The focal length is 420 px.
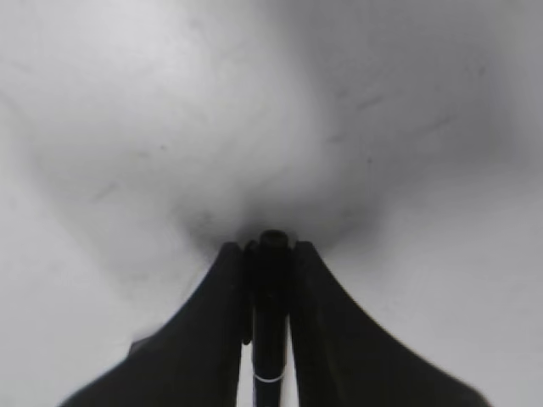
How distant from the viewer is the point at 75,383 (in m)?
0.146

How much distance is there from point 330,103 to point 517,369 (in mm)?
121

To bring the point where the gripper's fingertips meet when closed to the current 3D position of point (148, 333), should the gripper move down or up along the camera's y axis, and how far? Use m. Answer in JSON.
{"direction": "down", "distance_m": 0.022}

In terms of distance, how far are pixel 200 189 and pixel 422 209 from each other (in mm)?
62

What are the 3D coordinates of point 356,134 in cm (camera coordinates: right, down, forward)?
(2.1, -1.4, 10.5)

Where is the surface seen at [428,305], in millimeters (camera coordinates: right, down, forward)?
(49, 38, 133)

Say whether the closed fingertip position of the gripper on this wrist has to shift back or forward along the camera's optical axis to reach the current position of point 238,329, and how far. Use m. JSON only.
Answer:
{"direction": "back", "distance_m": 0.026}

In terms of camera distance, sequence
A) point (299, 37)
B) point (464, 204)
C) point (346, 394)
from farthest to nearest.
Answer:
point (464, 204), point (299, 37), point (346, 394)

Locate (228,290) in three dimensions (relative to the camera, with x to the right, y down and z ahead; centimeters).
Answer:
(-1.0, 2.2, 9.0)

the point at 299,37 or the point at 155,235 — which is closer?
the point at 299,37

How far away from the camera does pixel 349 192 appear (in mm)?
113

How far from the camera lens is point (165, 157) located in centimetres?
10.7

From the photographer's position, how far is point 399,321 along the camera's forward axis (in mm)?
136

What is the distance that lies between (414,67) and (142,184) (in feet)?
0.244

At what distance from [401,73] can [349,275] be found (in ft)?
0.201

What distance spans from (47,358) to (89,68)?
0.101 meters

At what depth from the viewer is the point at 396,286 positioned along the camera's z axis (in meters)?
0.129

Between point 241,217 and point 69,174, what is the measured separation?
4.6 cm

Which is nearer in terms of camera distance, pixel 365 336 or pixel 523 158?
pixel 365 336

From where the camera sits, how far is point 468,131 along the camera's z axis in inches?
4.15

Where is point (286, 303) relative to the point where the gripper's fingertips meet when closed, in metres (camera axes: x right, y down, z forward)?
(0.005, 0.008, -0.002)

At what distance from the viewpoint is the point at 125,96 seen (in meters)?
0.100

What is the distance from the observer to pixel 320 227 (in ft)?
0.389

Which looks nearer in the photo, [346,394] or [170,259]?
[346,394]

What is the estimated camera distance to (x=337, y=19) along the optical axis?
0.092m

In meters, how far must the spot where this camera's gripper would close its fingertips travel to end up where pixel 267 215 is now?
0.018

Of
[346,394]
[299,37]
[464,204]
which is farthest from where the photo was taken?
[464,204]
